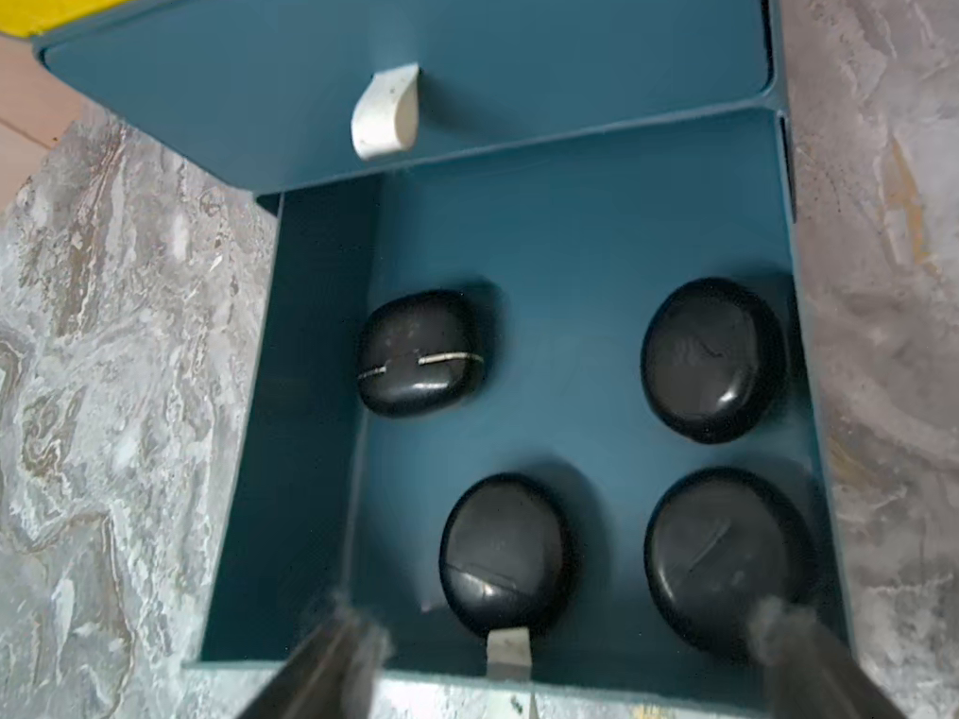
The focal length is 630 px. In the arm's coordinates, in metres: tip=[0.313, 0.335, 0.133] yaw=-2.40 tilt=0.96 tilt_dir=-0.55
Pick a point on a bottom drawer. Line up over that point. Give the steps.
Bottom drawer: at (556, 232)
Spot straight below the gripper: (707, 633)
Error right in the image ≈ -0.051 m
Error up in the image ≈ 0.135 m
Image right, in the arm's axes = (cos(yaw), sin(yaw)) = (cos(-2.40), sin(-2.40)) = (-0.737, -0.675)
Image up, in the arm's axes = (-sin(yaw), cos(yaw)) = (0.675, -0.737)
Move = error right × image right + error up × image up = -0.051 × (-0.737, -0.675) + 0.135 × (0.675, -0.737) = (0.129, -0.065) m
Goal = tip + move = (0.313, 0.335) + (0.129, -0.065) = (0.442, 0.270) m
Length of the move = √(0.129² + (-0.065)²) = 0.144 m
Lined up before the move (within 0.02 m)? 0.144 ≥ 0.02, so no
